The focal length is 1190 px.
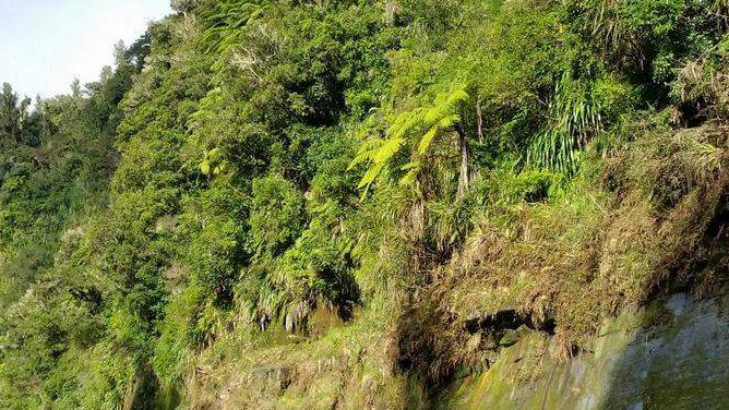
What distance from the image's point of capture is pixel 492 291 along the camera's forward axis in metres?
19.3

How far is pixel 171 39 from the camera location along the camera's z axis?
51.1 meters

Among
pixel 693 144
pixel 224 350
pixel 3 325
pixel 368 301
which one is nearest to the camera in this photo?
pixel 693 144

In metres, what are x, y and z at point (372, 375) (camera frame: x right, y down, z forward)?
(0.16, 3.35, 23.38)

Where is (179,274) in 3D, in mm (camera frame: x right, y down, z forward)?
(-5563, 2080, 35736)

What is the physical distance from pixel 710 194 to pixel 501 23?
25.6 feet

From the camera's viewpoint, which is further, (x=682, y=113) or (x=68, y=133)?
(x=68, y=133)

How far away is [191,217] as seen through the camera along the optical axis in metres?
34.5

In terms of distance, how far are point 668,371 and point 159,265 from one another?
24.0 metres

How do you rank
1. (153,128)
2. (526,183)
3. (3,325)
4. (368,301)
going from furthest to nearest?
1. (3,325)
2. (153,128)
3. (368,301)
4. (526,183)

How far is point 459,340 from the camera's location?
65.7 ft

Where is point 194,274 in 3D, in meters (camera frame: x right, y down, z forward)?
(-4.77, 1.94, 33.40)

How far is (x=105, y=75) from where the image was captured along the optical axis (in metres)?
62.3

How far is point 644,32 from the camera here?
60.0 feet

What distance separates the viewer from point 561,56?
2084 cm

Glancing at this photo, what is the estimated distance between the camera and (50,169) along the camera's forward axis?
196 feet

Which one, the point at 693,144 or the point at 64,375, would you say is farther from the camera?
the point at 64,375

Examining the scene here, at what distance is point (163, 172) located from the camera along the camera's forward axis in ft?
126

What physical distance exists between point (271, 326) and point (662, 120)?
13990 millimetres

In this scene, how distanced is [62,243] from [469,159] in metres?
31.4

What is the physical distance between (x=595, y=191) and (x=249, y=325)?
13.7 m

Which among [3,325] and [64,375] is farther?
[3,325]

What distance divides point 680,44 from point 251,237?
15.2 metres
